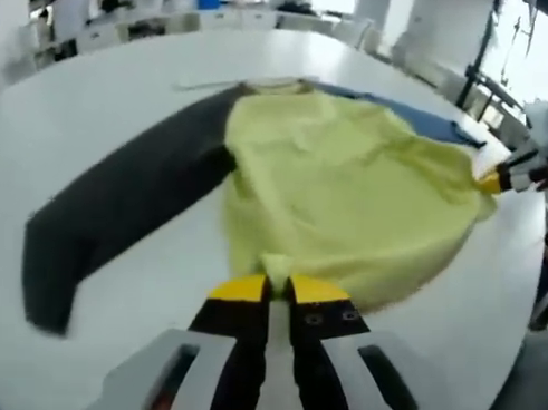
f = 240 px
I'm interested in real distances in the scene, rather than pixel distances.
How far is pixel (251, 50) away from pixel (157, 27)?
Roughly 155.5 in in a straight line.
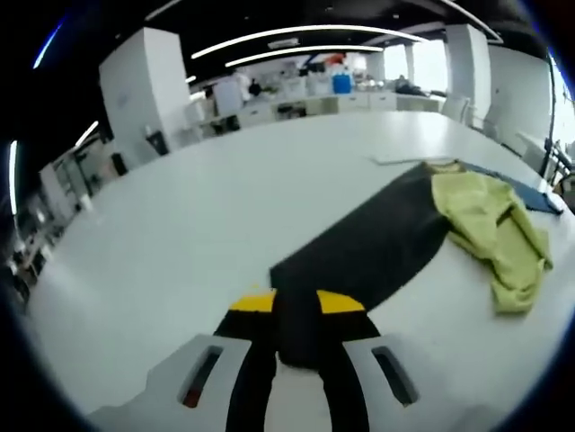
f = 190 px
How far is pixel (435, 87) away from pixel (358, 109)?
Roughly 141.0 in in a straight line.
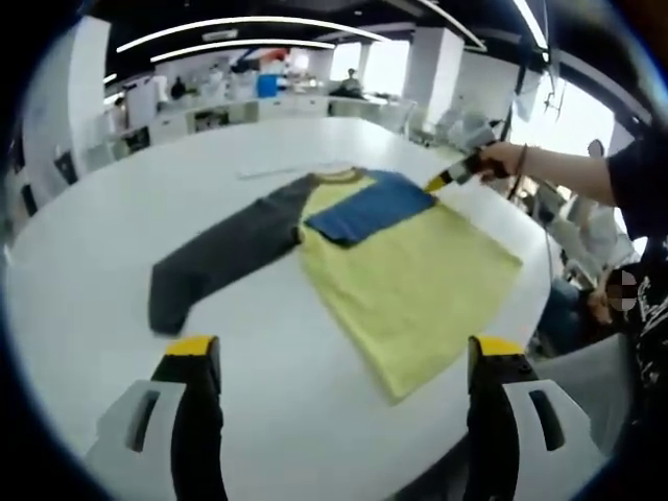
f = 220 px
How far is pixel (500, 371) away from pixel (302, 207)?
Roughly 14.2 in in a straight line.
